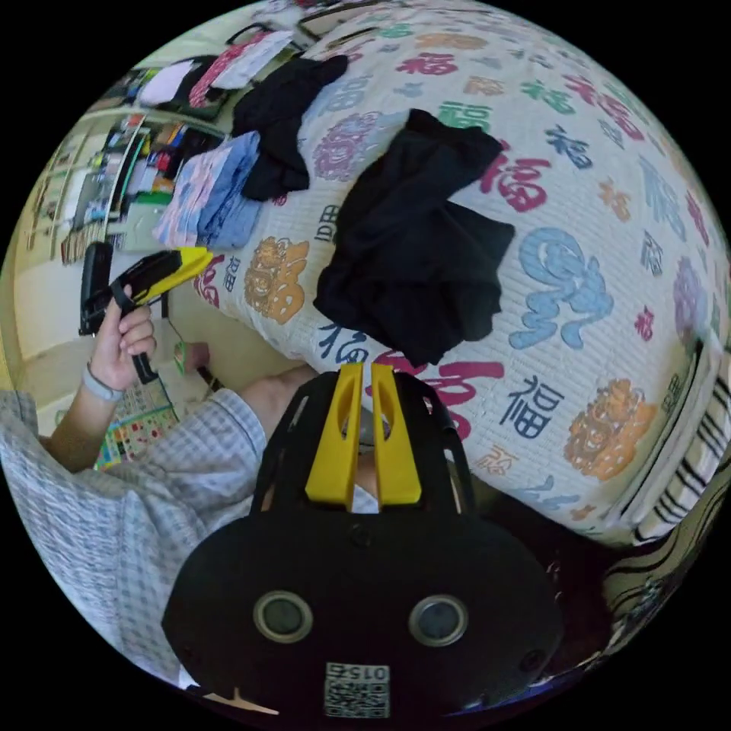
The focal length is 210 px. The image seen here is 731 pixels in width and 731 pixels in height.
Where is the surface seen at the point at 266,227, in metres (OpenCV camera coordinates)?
(-0.196, -0.281, 0.337)

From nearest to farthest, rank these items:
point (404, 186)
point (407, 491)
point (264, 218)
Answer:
point (407, 491)
point (404, 186)
point (264, 218)

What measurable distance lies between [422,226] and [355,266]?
0.299 feet

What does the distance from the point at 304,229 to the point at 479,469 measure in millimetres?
475

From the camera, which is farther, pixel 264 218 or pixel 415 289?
pixel 264 218

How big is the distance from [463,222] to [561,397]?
246 mm

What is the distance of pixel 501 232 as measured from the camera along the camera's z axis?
188mm

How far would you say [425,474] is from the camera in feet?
0.214

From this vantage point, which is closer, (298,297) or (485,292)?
(485,292)

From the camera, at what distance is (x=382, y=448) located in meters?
0.075

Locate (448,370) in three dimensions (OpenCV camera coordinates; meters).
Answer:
(0.102, -0.003, 0.264)

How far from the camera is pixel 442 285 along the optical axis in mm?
216

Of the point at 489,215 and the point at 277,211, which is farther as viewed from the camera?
the point at 277,211

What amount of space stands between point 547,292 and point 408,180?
0.201m

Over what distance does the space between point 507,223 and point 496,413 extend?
0.237 m

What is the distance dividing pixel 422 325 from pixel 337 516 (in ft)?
0.710

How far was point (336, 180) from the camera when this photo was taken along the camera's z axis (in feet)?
0.847

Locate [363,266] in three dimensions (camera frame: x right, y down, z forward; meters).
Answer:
(-0.005, -0.123, 0.235)

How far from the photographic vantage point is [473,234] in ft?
0.654

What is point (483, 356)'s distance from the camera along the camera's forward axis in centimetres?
24.1

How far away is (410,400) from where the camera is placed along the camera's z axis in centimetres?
9.5

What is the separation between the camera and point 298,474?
6.5 centimetres

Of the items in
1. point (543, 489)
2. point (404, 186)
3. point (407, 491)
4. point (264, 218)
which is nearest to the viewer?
point (407, 491)
